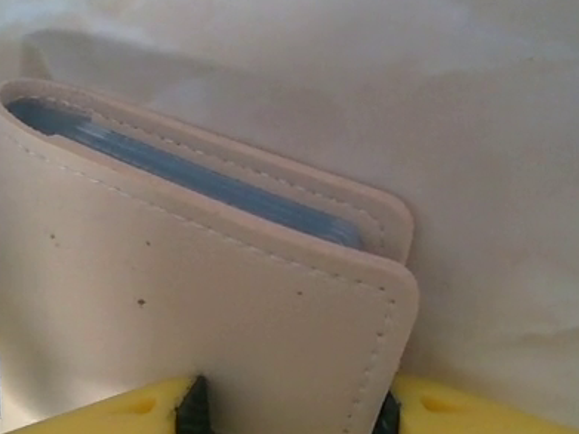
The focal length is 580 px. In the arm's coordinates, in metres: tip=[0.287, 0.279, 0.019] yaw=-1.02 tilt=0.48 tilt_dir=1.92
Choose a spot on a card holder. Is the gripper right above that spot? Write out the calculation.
Card holder: pixel (169, 249)
Where the gripper would land: (290, 402)
Gap right in the picture ≈ -0.015 m
Gap up in the picture ≈ 0.028 m
Picture right, in the arm's axes = (cos(yaw), sin(yaw)) = (cos(-1.02), sin(-1.02)) = (0.523, -0.852)
Picture up, in the arm's axes = (-sin(yaw), cos(yaw)) = (0.852, 0.523)
Move = gap right * picture right + gap up * picture up = -0.015 * (0.523, -0.852) + 0.028 * (0.852, 0.523) = (0.016, 0.027) m
New position = tip + move = (0.287, 0.279) + (0.016, 0.027) = (0.303, 0.306) m
Length of the move = sqrt(0.016^2 + 0.027^2) = 0.031 m
Lined up (within 0.02 m)? 0.031 >= 0.02, so no
